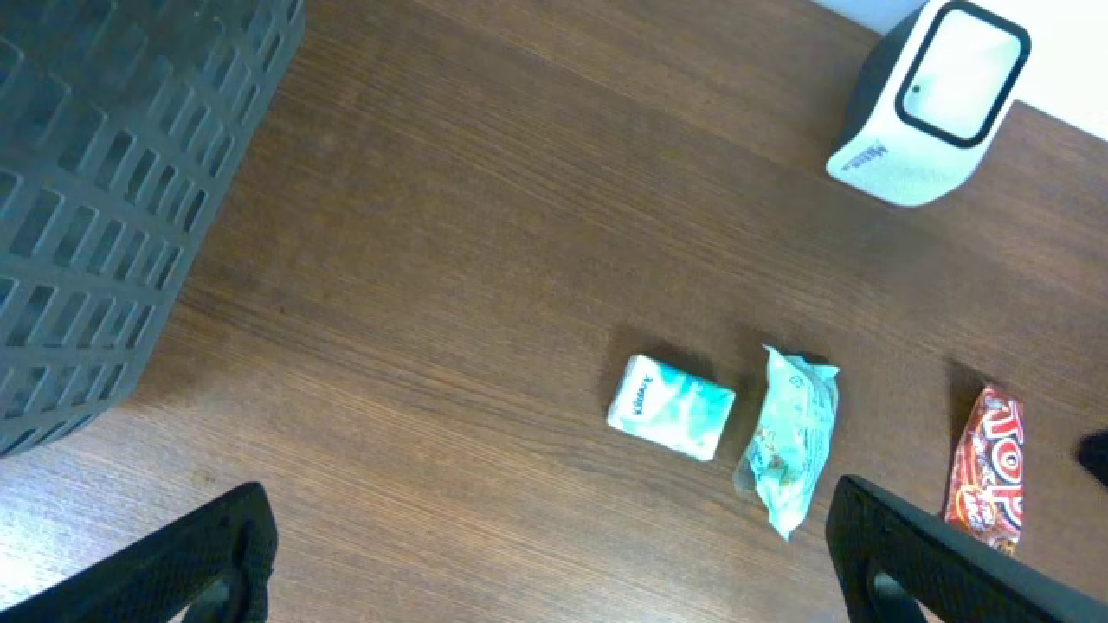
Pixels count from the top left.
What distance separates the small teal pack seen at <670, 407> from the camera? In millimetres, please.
Around 384 millimetres.
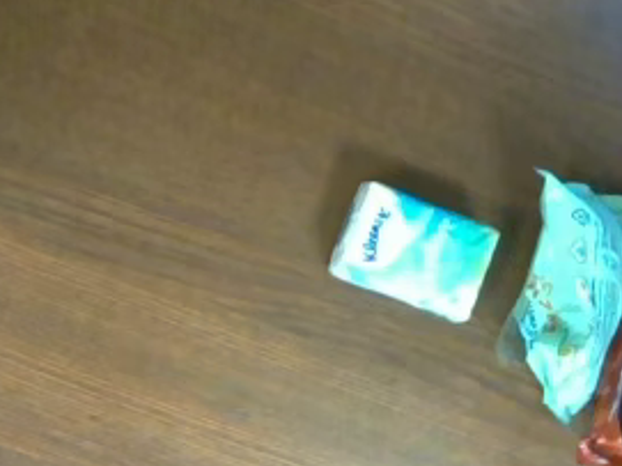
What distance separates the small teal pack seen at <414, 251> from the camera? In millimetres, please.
Around 384 millimetres.
